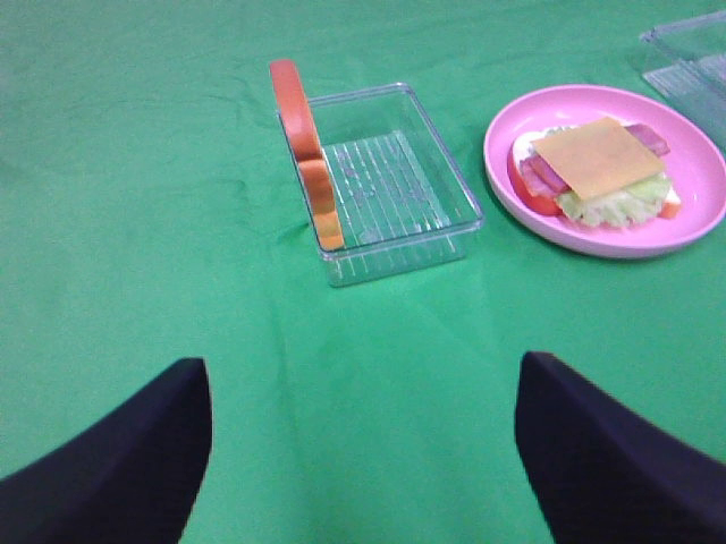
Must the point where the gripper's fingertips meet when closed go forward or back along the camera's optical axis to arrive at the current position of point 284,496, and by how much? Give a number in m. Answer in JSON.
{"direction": "forward", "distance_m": 0.231}

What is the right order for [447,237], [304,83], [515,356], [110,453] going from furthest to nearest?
[304,83] > [447,237] > [515,356] > [110,453]

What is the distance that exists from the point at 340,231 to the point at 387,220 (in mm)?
53

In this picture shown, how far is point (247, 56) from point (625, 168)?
433 millimetres

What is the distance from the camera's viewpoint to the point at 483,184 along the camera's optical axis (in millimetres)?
525

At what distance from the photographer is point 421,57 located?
66.1 cm

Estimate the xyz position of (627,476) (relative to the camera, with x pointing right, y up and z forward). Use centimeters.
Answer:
(3.6, -3.1, 7.7)

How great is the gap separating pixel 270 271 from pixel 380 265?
9.1cm

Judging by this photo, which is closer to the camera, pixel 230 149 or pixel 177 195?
pixel 177 195

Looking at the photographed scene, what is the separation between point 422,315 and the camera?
43.4cm

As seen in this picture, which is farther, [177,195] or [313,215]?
[177,195]

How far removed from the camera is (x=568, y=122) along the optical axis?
0.566 m

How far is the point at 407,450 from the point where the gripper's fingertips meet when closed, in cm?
27.0

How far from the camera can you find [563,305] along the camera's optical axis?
44.0cm

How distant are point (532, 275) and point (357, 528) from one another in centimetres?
23.6

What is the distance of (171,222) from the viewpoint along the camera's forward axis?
0.496 m

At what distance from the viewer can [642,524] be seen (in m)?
0.073

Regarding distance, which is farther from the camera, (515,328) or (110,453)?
(515,328)

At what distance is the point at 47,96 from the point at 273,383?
0.438 meters

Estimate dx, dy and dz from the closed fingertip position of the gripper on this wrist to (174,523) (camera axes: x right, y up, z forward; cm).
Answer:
(-3.3, -1.7, -2.1)

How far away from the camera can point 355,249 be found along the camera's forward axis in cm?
41.8

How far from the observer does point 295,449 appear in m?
0.370

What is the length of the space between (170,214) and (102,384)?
6.47 inches

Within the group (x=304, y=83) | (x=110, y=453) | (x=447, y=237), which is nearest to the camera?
(x=110, y=453)

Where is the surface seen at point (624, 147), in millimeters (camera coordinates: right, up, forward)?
(235, 89, 503)

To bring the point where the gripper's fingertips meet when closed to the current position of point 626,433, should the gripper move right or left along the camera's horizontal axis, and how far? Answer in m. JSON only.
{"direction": "right", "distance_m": 0.040}

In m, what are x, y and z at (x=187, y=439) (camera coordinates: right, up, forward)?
(-0.032, -0.036, 0.105)
